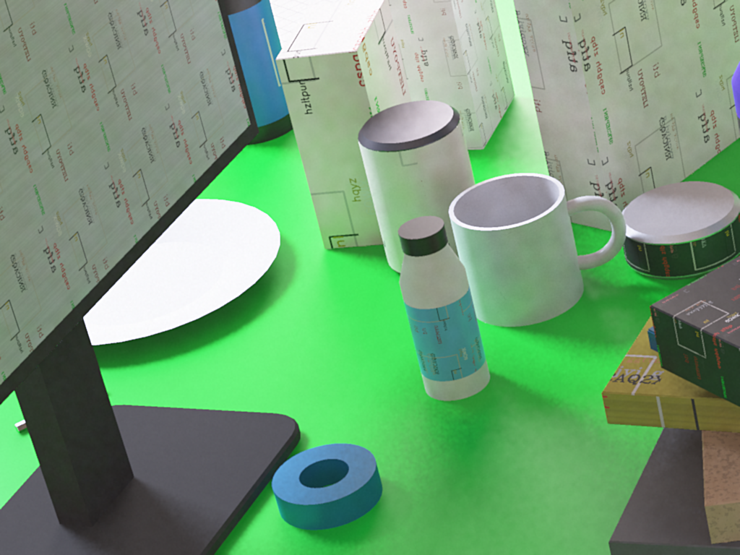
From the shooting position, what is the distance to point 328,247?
1.787 meters

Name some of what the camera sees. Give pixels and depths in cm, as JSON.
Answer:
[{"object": "box", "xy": [335, 102], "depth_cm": 172.3}]

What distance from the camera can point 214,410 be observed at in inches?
62.81

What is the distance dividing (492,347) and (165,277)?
30.6 cm

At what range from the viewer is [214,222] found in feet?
6.055

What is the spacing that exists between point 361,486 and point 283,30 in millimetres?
2725

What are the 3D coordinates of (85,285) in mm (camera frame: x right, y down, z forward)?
(-175, 5, 1472)

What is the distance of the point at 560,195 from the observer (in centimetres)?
161.4

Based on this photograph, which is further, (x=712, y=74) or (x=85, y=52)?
(x=712, y=74)

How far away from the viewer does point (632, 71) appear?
169.2cm

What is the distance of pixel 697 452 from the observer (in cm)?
140.0

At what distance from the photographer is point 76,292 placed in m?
1.463

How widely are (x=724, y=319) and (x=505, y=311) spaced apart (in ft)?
1.060

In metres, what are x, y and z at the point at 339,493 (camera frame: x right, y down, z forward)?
(-0.019, 0.132, 1.456)

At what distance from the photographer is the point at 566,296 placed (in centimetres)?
162.6

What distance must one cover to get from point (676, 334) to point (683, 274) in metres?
0.293

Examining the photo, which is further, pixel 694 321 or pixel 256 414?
pixel 256 414

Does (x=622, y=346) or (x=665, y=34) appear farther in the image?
(x=665, y=34)
